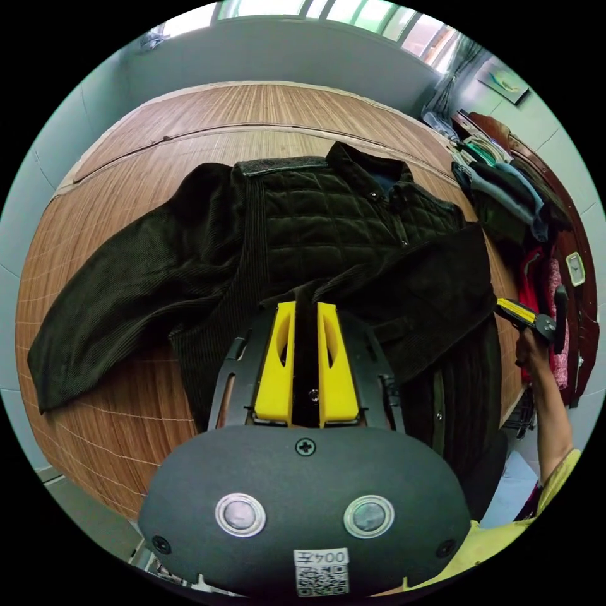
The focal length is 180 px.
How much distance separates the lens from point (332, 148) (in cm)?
25.5

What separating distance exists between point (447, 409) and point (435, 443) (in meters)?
0.06

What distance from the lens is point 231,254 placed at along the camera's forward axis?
19.7 centimetres

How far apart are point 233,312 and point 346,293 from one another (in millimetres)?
131

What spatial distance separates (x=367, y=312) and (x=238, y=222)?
202 millimetres

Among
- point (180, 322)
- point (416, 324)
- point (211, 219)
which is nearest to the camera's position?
point (180, 322)

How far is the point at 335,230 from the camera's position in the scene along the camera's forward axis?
0.23 m

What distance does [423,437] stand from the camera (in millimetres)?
193

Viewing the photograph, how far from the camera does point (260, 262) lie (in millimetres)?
202

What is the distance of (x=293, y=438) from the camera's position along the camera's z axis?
47mm

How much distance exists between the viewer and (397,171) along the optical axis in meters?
0.30

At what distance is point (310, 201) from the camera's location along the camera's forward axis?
0.23 metres

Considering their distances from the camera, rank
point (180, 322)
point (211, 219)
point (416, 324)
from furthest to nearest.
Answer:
point (416, 324)
point (211, 219)
point (180, 322)

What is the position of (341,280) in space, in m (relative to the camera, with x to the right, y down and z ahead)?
(0.044, -0.033, 0.209)

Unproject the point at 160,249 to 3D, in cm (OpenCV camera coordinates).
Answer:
(-18.9, -7.7, 18.0)

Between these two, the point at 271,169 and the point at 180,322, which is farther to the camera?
the point at 271,169

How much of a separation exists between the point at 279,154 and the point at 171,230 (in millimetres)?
242

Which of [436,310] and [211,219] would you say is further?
[436,310]

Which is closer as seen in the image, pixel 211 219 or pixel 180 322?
pixel 180 322

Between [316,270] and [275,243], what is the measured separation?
0.202ft

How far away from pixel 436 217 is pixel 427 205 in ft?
0.12

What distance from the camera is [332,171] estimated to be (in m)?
0.27

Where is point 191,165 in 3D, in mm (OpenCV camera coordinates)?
(-212, -268, 226)
